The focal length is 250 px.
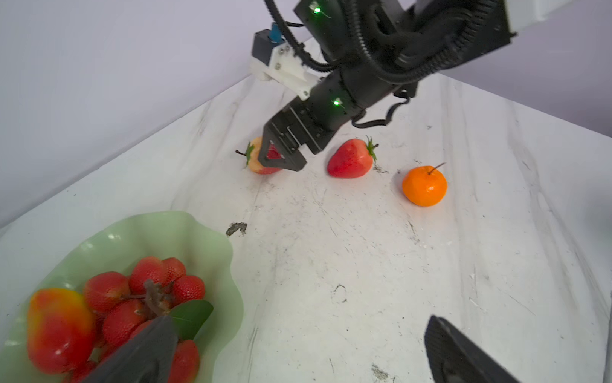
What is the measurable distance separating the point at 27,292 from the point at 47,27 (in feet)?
1.083

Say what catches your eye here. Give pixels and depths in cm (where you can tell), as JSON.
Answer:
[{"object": "berries", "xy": [150, 275]}, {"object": "mango", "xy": [59, 330], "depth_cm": 23.0}, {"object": "bowl", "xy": [196, 239], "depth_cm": 31.2}]

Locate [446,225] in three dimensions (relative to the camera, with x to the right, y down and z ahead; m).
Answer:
(0.208, 0.047, 0.382)

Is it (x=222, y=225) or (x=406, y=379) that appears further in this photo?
(x=222, y=225)

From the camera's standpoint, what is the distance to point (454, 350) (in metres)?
0.081

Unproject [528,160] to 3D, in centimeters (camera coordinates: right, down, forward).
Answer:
(39.5, -5.1, 45.5)

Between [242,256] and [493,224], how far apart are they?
0.372 meters

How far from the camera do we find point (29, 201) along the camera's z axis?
0.416 m

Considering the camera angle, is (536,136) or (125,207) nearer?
(125,207)

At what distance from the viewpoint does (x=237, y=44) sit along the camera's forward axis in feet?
1.872

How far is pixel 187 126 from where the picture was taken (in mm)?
503

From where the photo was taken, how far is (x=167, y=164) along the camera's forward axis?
448 mm

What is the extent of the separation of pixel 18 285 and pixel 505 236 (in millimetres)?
671

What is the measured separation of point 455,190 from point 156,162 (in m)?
0.515

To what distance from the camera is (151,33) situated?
1.417ft

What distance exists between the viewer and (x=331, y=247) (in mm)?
362

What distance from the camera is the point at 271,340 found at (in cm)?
29.7

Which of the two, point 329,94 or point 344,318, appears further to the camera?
point 344,318
